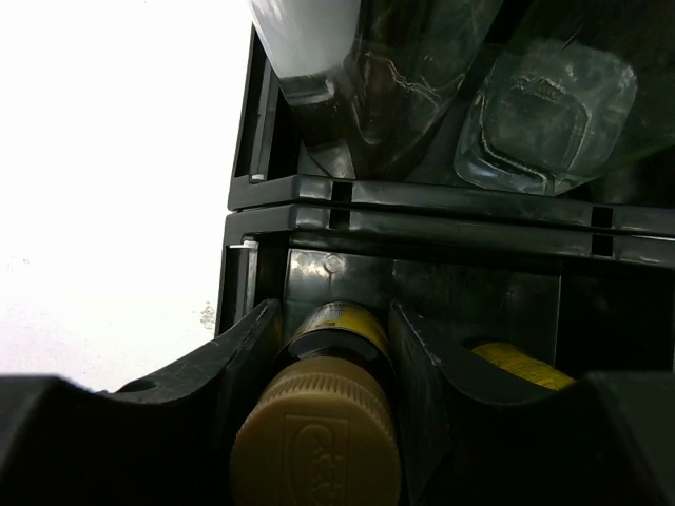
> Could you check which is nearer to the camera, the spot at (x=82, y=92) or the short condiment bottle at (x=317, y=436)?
short condiment bottle at (x=317, y=436)
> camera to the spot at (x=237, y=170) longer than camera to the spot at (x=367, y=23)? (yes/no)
yes
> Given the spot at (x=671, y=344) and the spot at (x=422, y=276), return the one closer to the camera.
spot at (x=671, y=344)
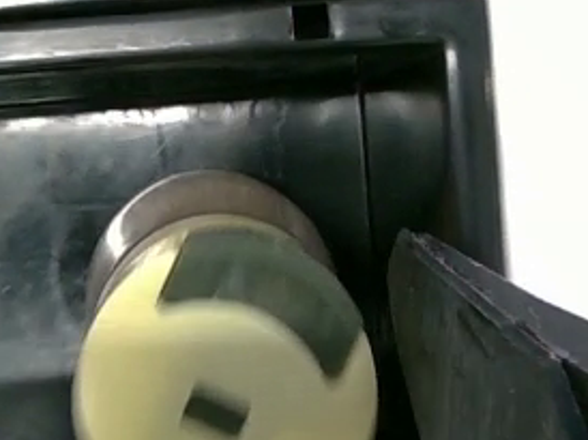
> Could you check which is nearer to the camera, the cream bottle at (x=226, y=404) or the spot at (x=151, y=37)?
cream bottle at (x=226, y=404)
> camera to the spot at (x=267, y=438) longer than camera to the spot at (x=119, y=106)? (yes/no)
no
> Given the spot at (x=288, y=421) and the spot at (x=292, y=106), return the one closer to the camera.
spot at (x=288, y=421)
